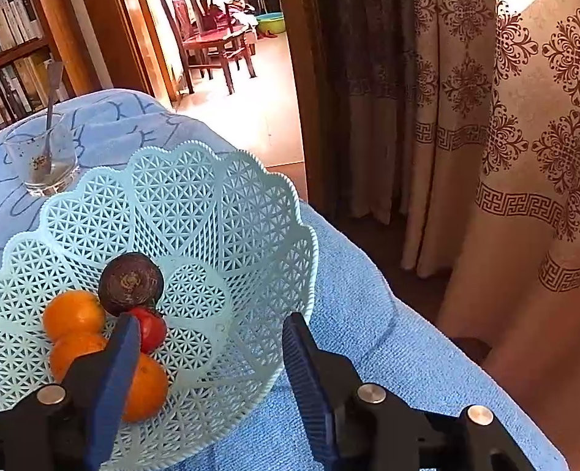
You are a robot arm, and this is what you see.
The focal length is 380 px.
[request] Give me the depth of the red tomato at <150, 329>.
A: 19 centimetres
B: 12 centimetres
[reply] A: 19 centimetres
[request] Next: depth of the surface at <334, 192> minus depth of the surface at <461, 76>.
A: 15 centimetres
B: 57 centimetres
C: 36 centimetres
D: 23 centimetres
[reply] C: 36 centimetres
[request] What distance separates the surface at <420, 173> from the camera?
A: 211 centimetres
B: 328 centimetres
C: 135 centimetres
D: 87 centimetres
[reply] D: 87 centimetres
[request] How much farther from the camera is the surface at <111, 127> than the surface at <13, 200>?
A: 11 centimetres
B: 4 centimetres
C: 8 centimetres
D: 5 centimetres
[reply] C: 8 centimetres
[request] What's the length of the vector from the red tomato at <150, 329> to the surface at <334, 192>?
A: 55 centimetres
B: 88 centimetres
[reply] B: 88 centimetres
